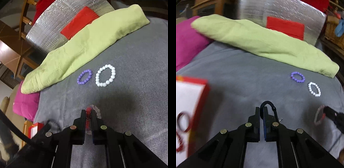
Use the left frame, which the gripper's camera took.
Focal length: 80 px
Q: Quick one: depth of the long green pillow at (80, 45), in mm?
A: 322mm
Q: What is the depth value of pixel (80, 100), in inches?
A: 8.7in
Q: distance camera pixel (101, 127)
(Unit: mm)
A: 73mm
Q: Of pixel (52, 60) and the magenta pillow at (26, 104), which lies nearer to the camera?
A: pixel (52, 60)
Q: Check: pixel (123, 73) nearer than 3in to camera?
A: nope
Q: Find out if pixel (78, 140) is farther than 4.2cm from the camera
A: yep
